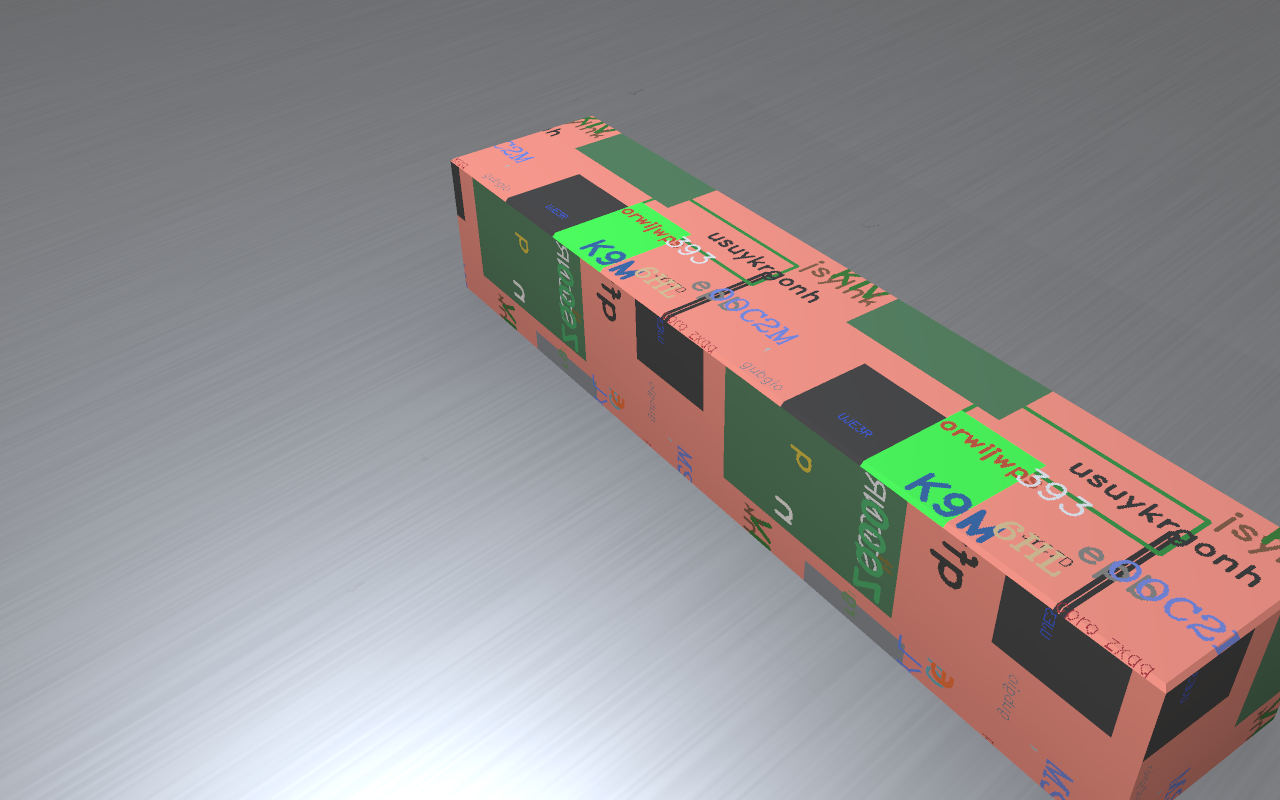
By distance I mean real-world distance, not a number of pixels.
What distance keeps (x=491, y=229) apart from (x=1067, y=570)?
6.56 inches

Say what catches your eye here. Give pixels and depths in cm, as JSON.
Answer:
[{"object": "box", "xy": [894, 466], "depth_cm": 21.0}]

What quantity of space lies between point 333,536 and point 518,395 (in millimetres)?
58

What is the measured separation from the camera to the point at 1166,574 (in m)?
0.188

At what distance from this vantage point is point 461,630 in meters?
0.234

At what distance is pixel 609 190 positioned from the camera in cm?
29.2

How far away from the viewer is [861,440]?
0.216 meters

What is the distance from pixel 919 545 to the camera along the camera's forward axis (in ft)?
0.675

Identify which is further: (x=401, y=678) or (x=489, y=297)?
(x=489, y=297)

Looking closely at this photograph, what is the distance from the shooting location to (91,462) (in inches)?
10.90

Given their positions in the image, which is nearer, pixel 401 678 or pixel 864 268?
pixel 401 678

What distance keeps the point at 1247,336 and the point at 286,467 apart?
23.0 centimetres

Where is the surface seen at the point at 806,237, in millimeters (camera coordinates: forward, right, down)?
(349, 47, -45)

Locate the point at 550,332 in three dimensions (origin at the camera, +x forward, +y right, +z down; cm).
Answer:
(29.7, -2.1, -1.6)

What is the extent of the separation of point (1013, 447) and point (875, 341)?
0.038 m

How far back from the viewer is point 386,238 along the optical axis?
35.4 centimetres

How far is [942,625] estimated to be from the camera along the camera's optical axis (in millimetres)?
208

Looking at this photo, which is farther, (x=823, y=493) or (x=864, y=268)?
(x=864, y=268)
